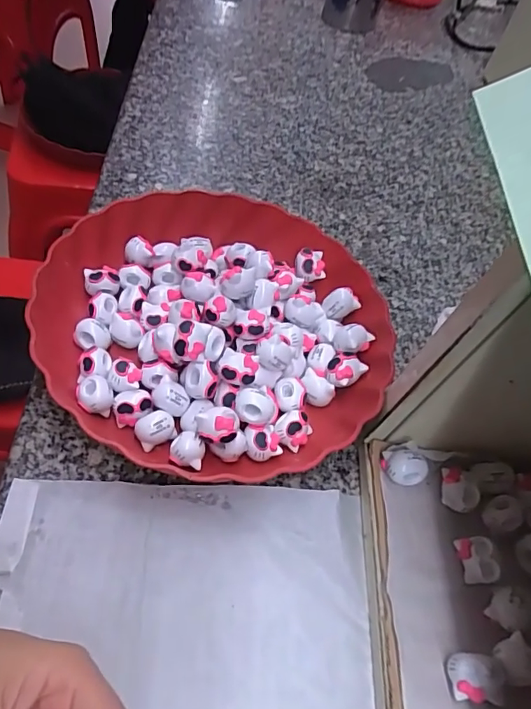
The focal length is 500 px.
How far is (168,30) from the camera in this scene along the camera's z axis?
2.490ft

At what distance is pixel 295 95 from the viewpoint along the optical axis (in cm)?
71.2

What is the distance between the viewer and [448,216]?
1.965 feet

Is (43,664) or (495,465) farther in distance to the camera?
(495,465)

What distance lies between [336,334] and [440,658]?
8.45 inches

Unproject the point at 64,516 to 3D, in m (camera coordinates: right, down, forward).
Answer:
(-0.120, 0.096, 0.280)

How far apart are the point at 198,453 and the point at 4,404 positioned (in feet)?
1.28

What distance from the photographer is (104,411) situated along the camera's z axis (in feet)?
1.02

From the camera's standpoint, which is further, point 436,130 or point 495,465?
point 436,130

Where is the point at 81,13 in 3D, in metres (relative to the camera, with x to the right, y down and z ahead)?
(-0.697, -1.269, 1.885)

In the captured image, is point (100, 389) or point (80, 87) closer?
point (100, 389)

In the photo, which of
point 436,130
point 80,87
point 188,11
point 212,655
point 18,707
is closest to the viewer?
point 18,707

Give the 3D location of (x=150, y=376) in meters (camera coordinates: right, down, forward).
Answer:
(-0.079, 0.015, 0.332)

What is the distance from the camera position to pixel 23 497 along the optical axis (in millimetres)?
284

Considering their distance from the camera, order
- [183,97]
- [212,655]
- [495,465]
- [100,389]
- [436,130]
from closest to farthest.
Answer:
1. [212,655]
2. [100,389]
3. [495,465]
4. [183,97]
5. [436,130]

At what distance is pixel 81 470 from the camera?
0.992ft

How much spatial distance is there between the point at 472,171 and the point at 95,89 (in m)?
0.72

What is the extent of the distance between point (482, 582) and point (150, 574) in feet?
0.63

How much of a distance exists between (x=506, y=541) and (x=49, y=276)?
1.150 ft

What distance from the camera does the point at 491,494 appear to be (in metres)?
0.34

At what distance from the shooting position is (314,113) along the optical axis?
2.227 ft

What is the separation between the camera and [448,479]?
13.07 inches

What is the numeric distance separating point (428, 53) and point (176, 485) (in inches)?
36.75
